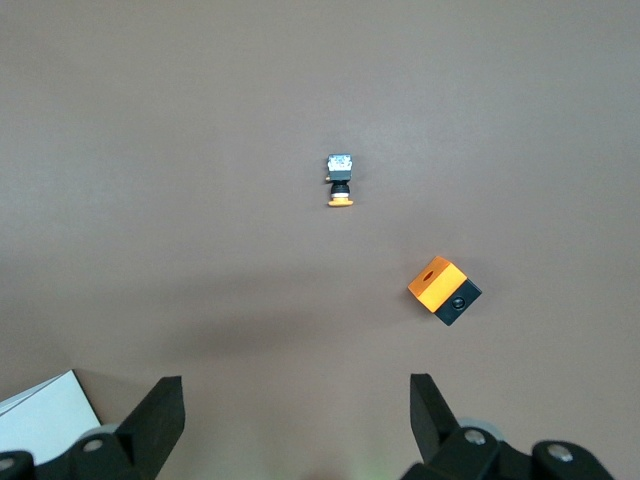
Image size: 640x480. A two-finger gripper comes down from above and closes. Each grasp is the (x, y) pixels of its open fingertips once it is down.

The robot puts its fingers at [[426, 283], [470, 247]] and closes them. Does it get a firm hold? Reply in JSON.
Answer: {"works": false, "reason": "finger_hits_object"}

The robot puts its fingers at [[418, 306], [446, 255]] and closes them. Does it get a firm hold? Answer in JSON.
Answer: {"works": true}

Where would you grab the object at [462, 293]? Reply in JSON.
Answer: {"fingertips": [[422, 308], [470, 275]]}

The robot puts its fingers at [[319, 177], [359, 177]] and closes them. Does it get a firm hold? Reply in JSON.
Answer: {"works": true}

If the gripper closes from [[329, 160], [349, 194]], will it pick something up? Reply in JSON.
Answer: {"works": false, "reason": "too_narrow"}

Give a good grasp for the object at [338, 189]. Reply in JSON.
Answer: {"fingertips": [[324, 180], [356, 180]]}

